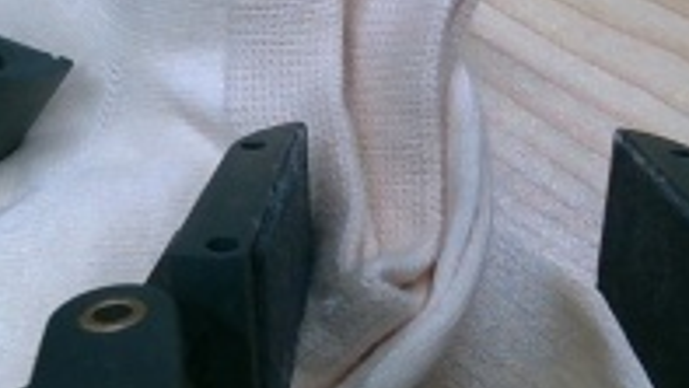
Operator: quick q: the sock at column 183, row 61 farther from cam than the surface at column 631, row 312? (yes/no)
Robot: Yes.
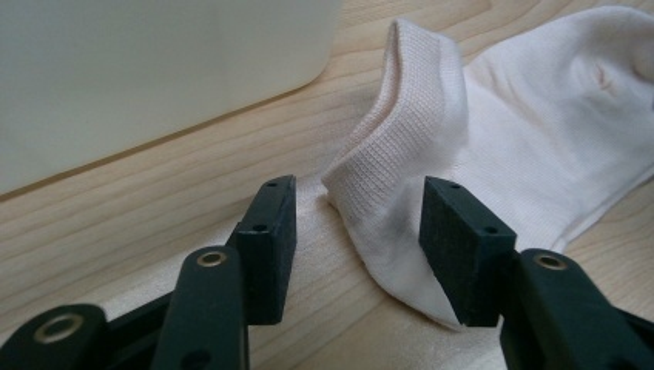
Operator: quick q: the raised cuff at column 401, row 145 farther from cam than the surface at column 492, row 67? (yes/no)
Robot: No.
